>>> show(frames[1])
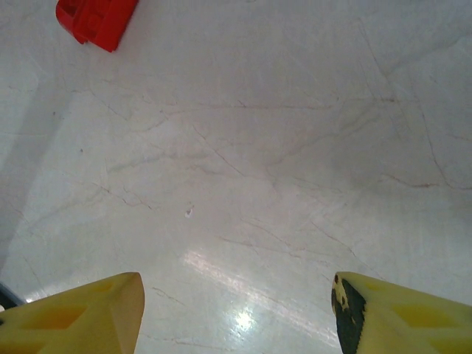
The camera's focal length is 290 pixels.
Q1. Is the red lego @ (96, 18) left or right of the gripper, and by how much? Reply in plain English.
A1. About 12.2 cm left.

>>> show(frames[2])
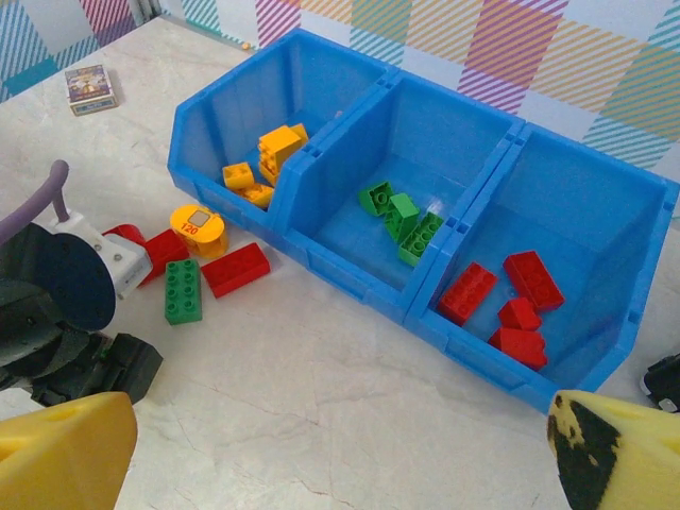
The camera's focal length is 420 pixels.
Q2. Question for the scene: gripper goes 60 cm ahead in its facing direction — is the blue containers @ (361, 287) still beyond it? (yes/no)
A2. No.

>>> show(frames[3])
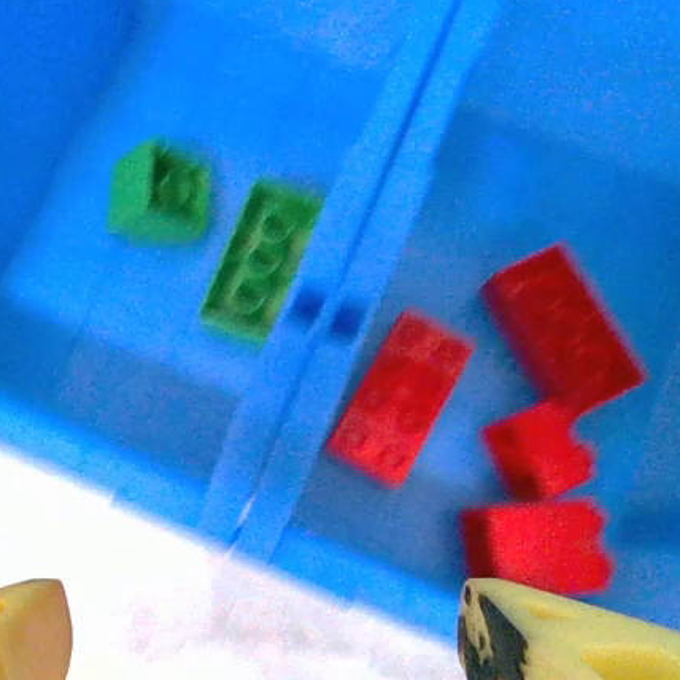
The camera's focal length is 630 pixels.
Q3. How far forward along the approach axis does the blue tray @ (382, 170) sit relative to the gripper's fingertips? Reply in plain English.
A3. Close to 10.4 cm.

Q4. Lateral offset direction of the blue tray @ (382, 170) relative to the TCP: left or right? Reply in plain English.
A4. Right, no doubt.

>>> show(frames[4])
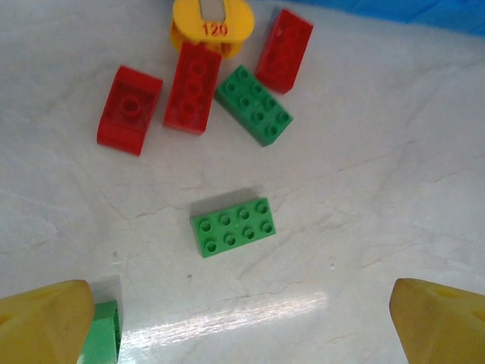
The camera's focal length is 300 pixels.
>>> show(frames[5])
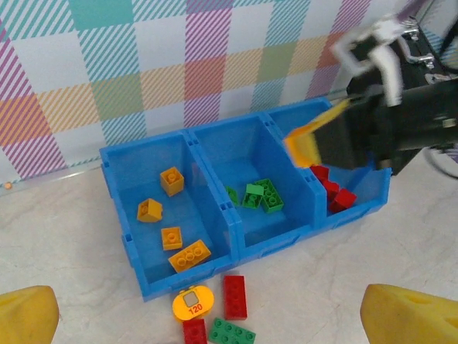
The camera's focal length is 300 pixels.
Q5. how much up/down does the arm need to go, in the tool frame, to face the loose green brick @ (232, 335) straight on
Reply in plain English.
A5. Move 31.3 cm down.

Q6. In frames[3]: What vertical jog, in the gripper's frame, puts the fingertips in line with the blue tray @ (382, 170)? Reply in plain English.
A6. Nudge it 4.9 cm up.

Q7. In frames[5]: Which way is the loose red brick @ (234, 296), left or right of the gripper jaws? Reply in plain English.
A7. I'm going with right.

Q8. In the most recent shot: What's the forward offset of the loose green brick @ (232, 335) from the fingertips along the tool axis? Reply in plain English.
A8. About 23.1 cm along the axis.

